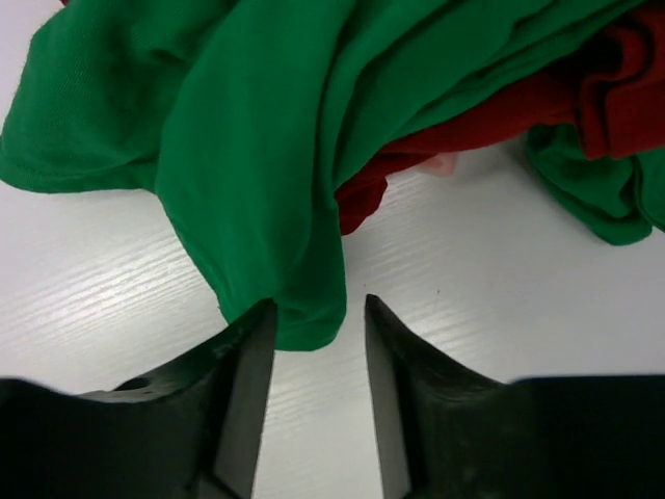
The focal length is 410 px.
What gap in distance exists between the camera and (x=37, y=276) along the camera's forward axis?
222 mm

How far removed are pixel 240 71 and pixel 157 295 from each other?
6.26 inches

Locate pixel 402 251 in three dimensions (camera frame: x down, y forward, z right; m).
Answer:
(-0.001, 0.227, 0.038)

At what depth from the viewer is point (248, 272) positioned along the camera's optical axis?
0.142 meters

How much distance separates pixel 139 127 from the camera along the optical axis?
14.9 cm

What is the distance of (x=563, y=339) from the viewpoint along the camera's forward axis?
0.236 m

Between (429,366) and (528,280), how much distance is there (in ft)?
0.561

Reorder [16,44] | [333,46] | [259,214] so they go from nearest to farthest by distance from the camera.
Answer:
[333,46], [259,214], [16,44]

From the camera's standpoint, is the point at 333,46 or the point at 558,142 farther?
the point at 558,142

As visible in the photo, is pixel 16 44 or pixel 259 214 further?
pixel 16 44

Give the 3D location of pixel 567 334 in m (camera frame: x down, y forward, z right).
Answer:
(0.047, 0.235, 0.135)

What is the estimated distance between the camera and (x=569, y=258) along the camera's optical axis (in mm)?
230

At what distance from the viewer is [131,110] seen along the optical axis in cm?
14.1

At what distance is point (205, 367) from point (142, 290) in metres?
0.161

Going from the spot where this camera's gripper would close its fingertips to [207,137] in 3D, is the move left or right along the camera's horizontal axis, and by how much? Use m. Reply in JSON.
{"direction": "left", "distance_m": 0.033}

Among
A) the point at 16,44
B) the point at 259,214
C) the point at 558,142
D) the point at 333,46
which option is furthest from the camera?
the point at 16,44

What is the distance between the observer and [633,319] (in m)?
0.236

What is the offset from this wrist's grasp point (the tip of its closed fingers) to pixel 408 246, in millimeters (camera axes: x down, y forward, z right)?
(-22, 78, 46)

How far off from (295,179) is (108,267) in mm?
160

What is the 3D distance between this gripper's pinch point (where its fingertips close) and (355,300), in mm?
82

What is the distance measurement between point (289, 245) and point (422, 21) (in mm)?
70

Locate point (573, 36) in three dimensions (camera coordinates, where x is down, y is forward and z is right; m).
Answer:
(-0.050, 0.095, 0.056)

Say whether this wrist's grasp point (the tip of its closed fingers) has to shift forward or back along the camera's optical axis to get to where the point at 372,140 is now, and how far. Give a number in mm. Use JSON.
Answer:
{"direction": "back", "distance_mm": 39}

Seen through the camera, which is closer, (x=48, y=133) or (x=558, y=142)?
(x=48, y=133)

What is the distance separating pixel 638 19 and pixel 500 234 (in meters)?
0.146

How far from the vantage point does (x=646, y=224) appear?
0.206 m

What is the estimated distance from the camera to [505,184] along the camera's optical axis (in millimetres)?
224
